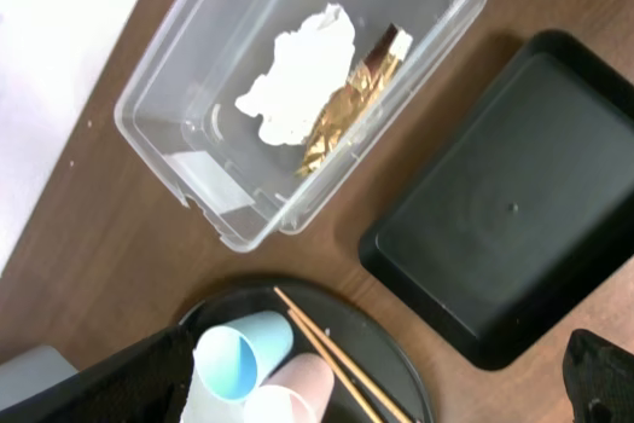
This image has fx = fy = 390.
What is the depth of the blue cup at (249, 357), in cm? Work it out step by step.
True size ≈ 7.3 cm
Endpoints: (217, 325), (267, 375)
Apparent size = √((267 - 217)² + (375 - 325)²) = 71 px
Depth = focal length · true size / apparent size = 390 · 7.3 / 71 = 40.1 cm
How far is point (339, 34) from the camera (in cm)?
34.7
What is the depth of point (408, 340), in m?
0.435
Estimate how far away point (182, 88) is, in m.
0.401
